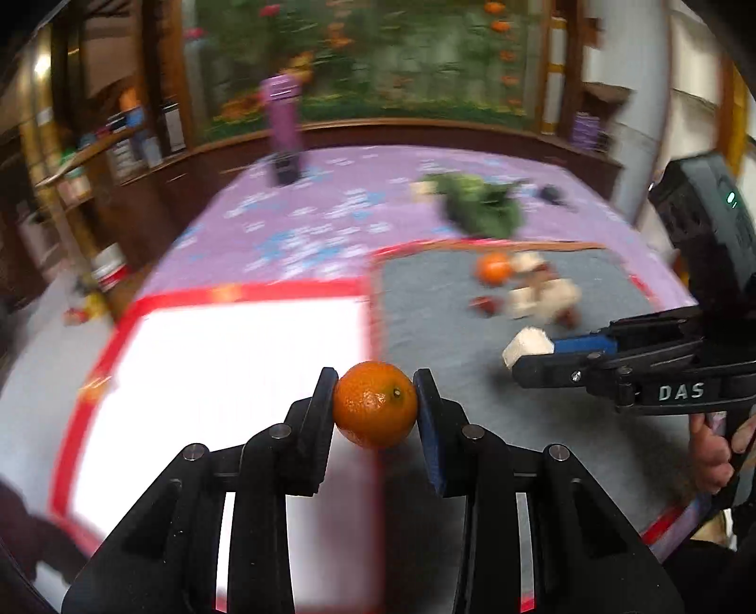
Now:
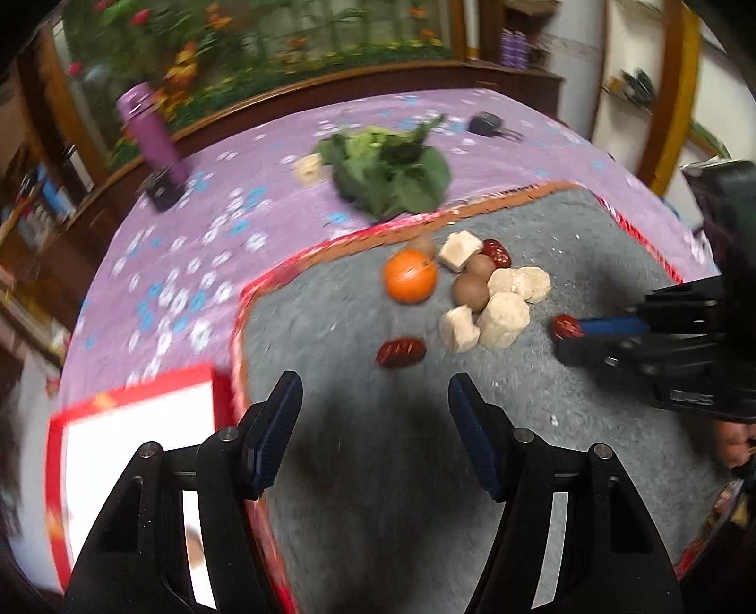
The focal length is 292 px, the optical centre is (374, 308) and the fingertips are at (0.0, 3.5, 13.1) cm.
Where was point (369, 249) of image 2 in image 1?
[464, 251]
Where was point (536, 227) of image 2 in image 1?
[572, 267]
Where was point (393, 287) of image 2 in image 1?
[480, 272]
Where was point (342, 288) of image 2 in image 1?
[445, 268]
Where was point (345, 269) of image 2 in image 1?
[447, 258]
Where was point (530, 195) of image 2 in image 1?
[572, 247]
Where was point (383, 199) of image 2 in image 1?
[476, 225]
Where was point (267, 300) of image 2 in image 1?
[393, 261]
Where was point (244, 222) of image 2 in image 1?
[366, 212]
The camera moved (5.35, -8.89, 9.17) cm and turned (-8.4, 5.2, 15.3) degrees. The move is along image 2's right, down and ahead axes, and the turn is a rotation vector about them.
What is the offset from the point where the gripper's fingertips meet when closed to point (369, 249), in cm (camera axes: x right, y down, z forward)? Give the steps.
In image 1: (464, 251)
Lens distortion: too large to triangulate
Estimated depth ≈ 22.7 cm
Right of the camera = (x − centre x) × depth ÷ focal length = (369 − 374) × 22.7 ÷ 292 = -0.4 cm
Down from the camera = (y − centre y) × depth ÷ focal length = (249 − 308) × 22.7 ÷ 292 = -4.6 cm
From the fingertips = (right, down, depth) − fingertips = (-0.4, -4.6, 22.7) − (0.0, 3.5, 13.1) = (-0.4, -8.1, 9.6) cm
Between the fingers? no
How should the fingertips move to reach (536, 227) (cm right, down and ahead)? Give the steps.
In image 1: (572, 267)
Lens distortion: too large to triangulate
Estimated depth ≈ 23.2 cm
Right of the camera ≈ 15.0 cm
Down from the camera ≈ -7.5 cm
From the fingertips = (right, down, depth) − fingertips = (15.0, -7.5, 23.2) − (0.0, 3.5, 13.1) = (15.0, -11.0, 10.1) cm
Between the fingers? no
